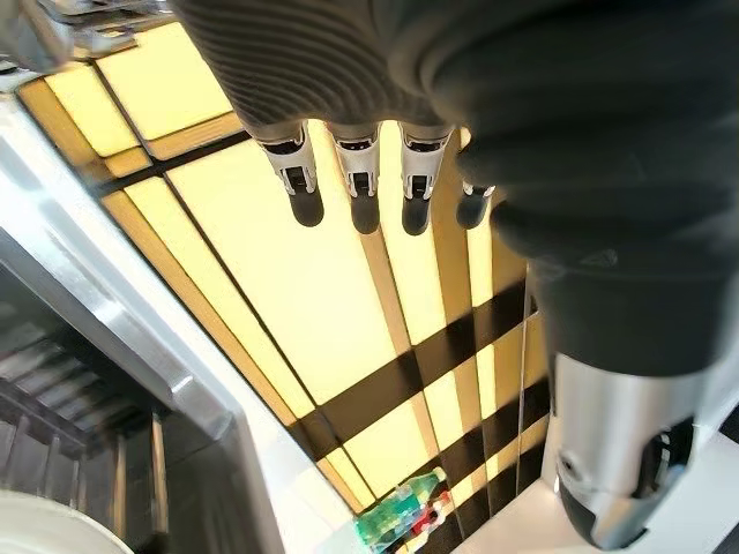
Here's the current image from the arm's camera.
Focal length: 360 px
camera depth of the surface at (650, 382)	65 millimeters
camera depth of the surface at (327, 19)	65 millimeters
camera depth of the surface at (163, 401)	392 millimeters
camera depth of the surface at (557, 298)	69 millimeters
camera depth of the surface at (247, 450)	455 millimeters
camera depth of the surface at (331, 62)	72 millimeters
